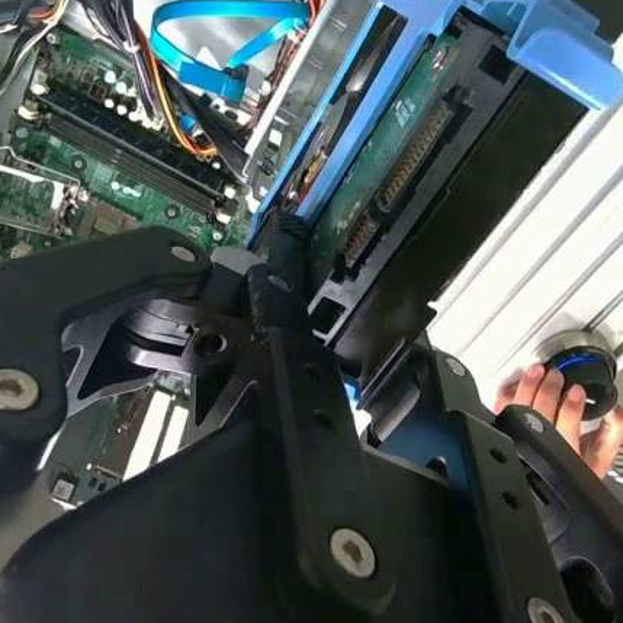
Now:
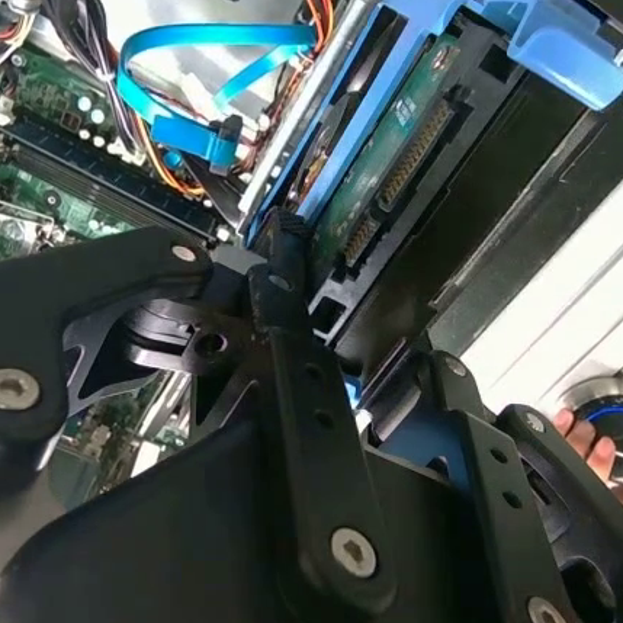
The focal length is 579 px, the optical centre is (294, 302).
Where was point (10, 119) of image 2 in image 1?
[45, 89]
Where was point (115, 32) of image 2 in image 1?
[139, 12]
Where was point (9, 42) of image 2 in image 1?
[46, 22]
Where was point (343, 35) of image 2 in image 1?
[330, 6]
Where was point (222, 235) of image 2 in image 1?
[229, 194]
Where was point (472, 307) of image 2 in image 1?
hidden
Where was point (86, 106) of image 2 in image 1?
[111, 79]
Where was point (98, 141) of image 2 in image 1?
[121, 110]
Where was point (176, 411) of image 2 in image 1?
hidden
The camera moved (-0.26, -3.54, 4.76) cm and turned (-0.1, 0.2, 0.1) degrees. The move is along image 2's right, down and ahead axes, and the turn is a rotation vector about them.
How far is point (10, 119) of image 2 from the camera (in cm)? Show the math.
Same point in image 1: (45, 89)
Lens distortion: small
Corrected for the turn = (45, 89) rotated by (0.1, -0.2, -0.1) degrees = (42, 88)
Shift in x = 42 - 10 = 32 px
Pixels from centre = 42 - 294 = -252 px
Depth = (focal length * move right - pixels from centre * move ahead) / shift = (579 * (-0.26) - (-252) * 4.76) / 32 = (-150.54 - (-1199.52)) / 32 = 1048.98 / 32 = 32.8 cm
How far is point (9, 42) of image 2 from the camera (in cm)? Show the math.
Same point in image 1: (46, 22)
Lens distortion: small
Corrected for the turn = (46, 22) rotated by (0.1, -0.2, -0.1) degrees = (43, 21)
Shift in x = 43 - 9 = 34 px
Pixels from centre = 43 - 294 = -251 px
Depth = (focal length * move right - pixels from centre * move ahead) / shift = (579 * (-0.26) - (-251) * 4.76) / 34 = (-150.54 - (-1194.76)) / 34 = 1044.22 / 34 = 30.7 cm
